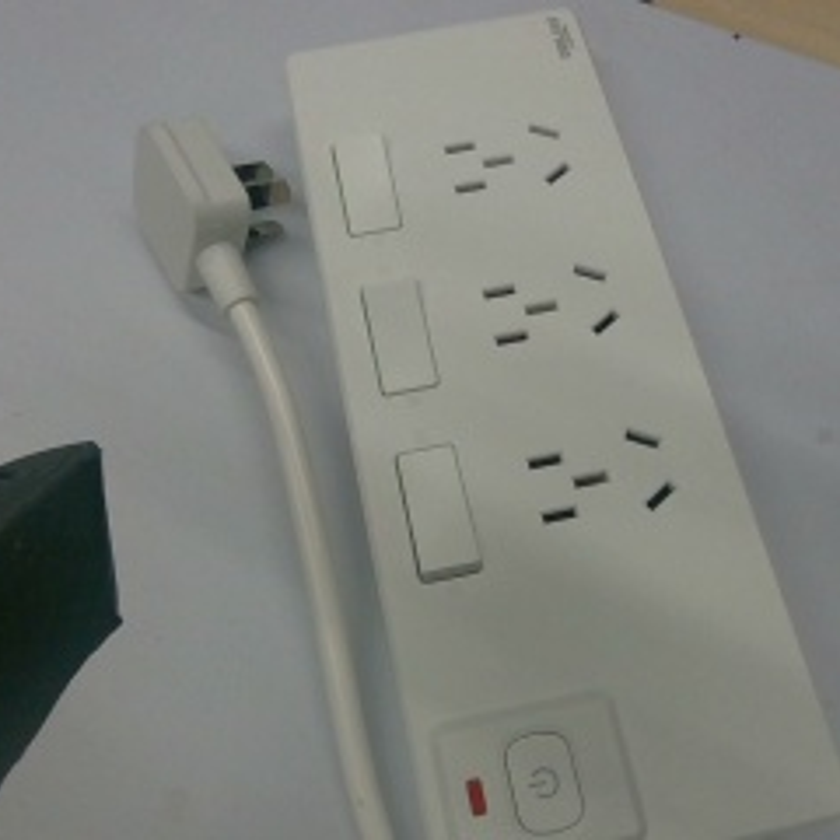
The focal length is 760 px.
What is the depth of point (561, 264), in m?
0.188
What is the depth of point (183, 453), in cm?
20.0
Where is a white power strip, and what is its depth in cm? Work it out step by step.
Location: (544, 421)
Edge pixels: (362, 480), (715, 405)
Size in the image = √((715 − 362)² + (480 − 405)²) = 361 px
Actual size ≈ 8.3 cm
Depth = focal length × actual size / size in the image = 760 × 8.3 / 361 = 17.5 cm
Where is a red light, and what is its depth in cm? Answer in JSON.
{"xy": [477, 799], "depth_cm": 14.8}
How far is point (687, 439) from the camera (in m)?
0.173
